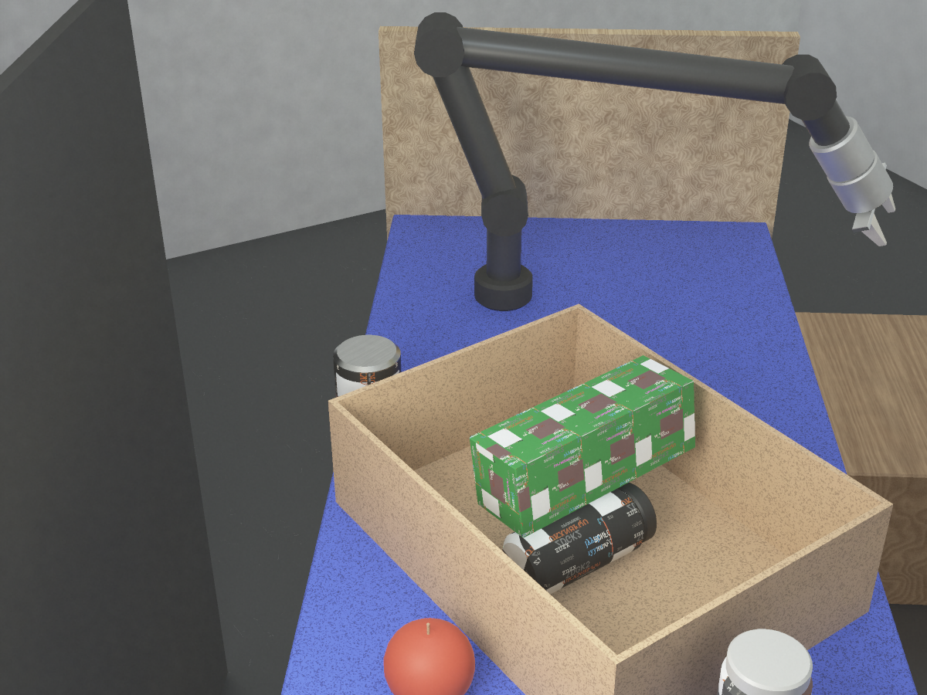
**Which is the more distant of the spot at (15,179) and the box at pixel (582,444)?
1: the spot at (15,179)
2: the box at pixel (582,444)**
1: the spot at (15,179)

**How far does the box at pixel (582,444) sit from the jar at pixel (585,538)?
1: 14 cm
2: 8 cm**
2: 8 cm

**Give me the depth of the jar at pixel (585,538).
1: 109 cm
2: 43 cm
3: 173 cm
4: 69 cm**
1: 109 cm

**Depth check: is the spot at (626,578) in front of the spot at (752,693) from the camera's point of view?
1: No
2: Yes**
1: No

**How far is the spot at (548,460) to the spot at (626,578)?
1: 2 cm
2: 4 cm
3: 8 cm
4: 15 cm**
4: 15 cm

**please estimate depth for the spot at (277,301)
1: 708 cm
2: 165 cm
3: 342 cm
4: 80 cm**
3: 342 cm

